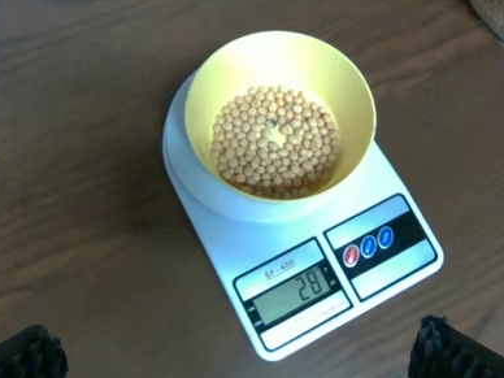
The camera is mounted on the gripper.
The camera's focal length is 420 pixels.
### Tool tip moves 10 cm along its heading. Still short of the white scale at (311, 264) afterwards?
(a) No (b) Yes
(b)

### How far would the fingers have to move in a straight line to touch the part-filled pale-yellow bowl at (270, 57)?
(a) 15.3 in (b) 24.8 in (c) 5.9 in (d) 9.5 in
(d)

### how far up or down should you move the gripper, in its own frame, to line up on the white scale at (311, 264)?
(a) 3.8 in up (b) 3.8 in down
(b)

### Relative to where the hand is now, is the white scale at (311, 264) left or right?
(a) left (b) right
(b)

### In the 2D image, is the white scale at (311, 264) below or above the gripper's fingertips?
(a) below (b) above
(b)

